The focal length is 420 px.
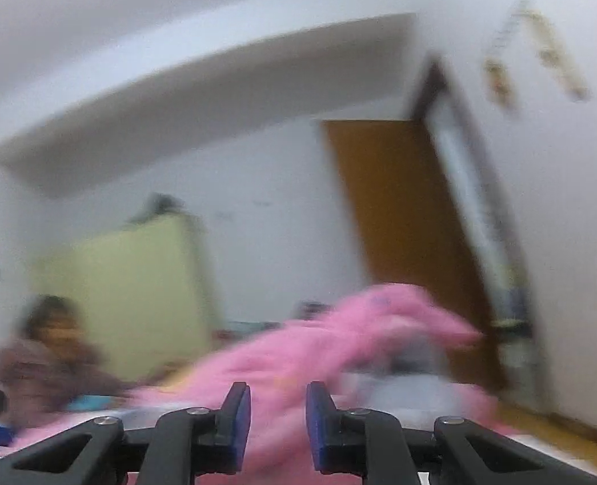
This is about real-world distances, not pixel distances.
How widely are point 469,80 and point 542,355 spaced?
140.4 cm

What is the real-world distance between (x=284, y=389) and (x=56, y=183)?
290.5 centimetres

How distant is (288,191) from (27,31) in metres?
1.997

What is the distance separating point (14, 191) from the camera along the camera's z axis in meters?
2.451

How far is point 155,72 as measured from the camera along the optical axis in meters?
2.336

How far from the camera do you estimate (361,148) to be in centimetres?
271.3

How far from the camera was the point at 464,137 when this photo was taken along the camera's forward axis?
2.170 meters

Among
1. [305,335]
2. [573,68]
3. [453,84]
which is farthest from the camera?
[453,84]

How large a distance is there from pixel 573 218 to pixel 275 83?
2.298 meters

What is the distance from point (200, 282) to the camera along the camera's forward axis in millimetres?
2574

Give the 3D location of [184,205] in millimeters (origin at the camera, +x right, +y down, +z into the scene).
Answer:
(-785, -262, 2883)

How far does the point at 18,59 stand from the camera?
2.030 m

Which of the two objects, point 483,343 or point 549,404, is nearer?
point 549,404

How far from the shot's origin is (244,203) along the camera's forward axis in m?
2.879

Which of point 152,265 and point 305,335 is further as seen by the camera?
point 152,265

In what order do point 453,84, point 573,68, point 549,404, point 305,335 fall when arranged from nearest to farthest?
point 305,335
point 573,68
point 549,404
point 453,84

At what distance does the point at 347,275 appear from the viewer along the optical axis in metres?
2.748

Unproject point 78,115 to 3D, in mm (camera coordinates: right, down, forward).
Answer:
(-1398, -861, 2419)

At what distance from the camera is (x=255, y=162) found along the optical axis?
2.938 metres

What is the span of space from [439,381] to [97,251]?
220.9 cm

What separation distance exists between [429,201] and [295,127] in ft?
3.493

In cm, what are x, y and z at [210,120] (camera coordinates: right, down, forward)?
(-62.8, -90.0, 298.6)

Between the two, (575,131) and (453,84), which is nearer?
(575,131)
